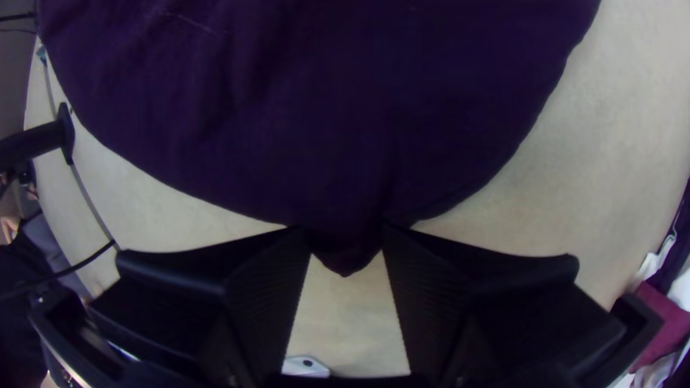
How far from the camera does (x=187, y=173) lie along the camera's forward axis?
11.3cm

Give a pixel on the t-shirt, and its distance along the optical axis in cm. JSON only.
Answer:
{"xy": [318, 103], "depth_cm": 9.3}

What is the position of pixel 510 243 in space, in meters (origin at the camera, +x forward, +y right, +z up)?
(0.112, 0.085, -0.028)

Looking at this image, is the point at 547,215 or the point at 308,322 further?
the point at 308,322

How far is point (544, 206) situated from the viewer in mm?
102

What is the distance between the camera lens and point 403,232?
8.0cm

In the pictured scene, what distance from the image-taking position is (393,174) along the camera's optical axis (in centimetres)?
10.2

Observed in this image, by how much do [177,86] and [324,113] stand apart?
0.240ft

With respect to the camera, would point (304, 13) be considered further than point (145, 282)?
Yes

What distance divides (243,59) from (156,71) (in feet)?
0.18

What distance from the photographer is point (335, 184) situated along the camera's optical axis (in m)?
0.11

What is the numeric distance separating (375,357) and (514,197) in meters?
0.15

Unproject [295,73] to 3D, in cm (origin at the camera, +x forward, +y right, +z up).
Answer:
(8.9, -1.9, 4.5)

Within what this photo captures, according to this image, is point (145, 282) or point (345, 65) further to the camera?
point (345, 65)

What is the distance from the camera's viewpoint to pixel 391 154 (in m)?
0.10

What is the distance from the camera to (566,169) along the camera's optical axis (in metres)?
0.09

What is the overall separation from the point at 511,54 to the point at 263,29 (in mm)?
99

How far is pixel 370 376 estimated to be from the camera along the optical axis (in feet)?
0.59
